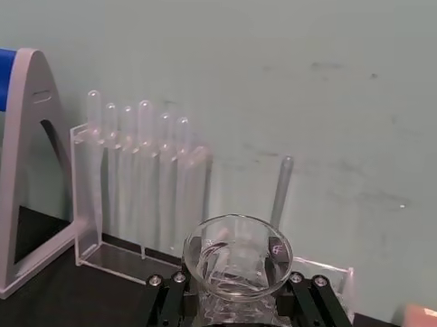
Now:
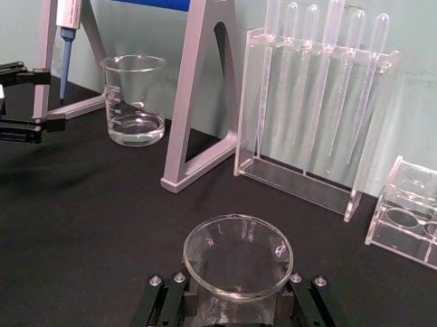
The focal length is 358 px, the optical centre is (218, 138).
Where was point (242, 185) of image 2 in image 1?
[84, 276]
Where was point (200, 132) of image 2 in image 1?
[49, 217]
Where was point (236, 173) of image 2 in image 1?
[78, 264]
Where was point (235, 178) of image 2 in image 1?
[77, 269]
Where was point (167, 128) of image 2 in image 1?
hidden
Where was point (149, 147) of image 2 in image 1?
out of view
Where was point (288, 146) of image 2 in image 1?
[133, 227]
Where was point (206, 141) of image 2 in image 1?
[54, 227]
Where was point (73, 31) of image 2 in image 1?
out of view
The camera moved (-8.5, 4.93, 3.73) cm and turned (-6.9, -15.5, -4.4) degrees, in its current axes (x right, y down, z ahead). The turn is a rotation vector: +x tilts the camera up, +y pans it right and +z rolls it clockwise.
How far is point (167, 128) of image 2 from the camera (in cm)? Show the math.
In image 1: hidden, so can't triangulate
Estimated depth ≈ 59.9 cm
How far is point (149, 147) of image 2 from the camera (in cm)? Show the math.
In image 1: out of view, so can't triangulate
Estimated depth ≈ 53.2 cm
